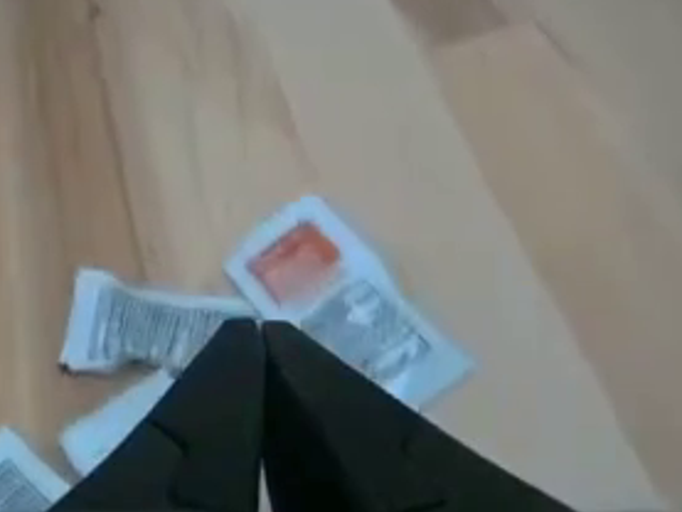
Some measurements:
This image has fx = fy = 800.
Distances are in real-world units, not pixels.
Based on this photo, what's the distance between the point at column 577, row 107 and the point at column 515, row 365? Roughly is fine. Spell it out. Eighty-four millimetres.
Depth reading at the point at column 567, row 471? Roughly is fine. Spell it out. One hundred eighty-six millimetres.
How far is the point at column 665, row 131 from me, looking through this camera? Roughly is fine. Spell it out. Two hundred thirty-six millimetres.
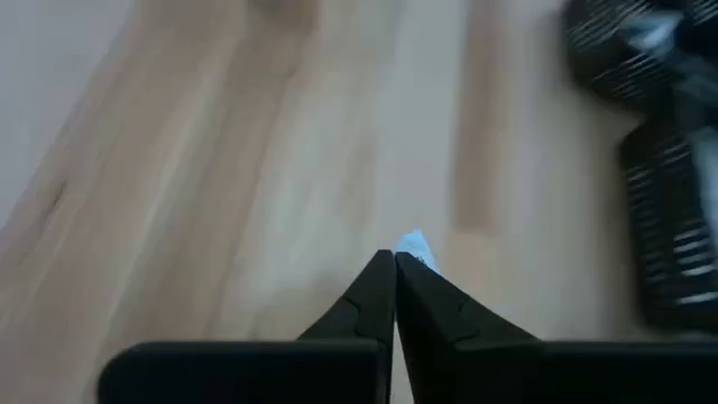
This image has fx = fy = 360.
Based on this photo, what's the distance between the point at column 242, row 111 and the point at column 657, row 34? Roughly is fine. Spell it out. Two hundred seventy-one millimetres.
Depth reading at the point at column 517, row 63? Roughly is fine. Spell it out. Two hundred fifty-one millimetres.
How far is the point at column 508, row 18 from me, looking through this camera? Roughly is fine. Spell it out. Two hundred sixty-three millimetres.
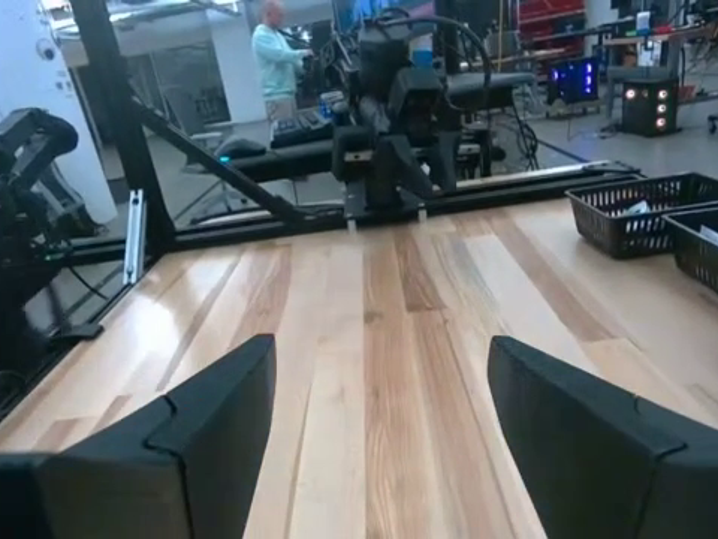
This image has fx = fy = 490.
Based on this photo, what's the distance between the point at column 47, row 345 and the point at column 582, row 98? Roughly is fine. Spell it out. Four thousand nine hundred seventy-eight millimetres.
Depth reading at the point at column 582, row 98? Roughly is fine. Spell it out. Four thousand five hundred forty-five millimetres.
How far is the point at column 394, row 410 from me, looking through this camera? Roughly is fine. Spell it out. Three hundred forty-three millimetres.
